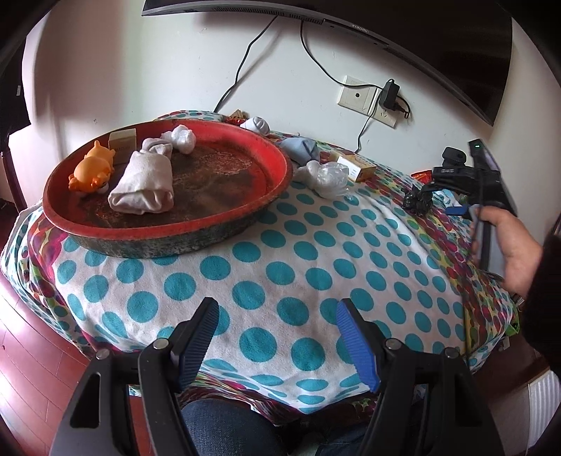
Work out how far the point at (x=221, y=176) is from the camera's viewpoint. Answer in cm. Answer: 27.2
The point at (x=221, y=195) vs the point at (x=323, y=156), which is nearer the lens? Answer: point at (x=221, y=195)
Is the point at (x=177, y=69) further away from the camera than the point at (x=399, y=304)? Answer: Yes
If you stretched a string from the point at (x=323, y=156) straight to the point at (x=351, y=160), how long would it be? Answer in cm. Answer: 8.1
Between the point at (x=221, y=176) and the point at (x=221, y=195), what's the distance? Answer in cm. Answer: 4.8
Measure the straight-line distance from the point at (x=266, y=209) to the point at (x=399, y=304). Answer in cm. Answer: 17.2
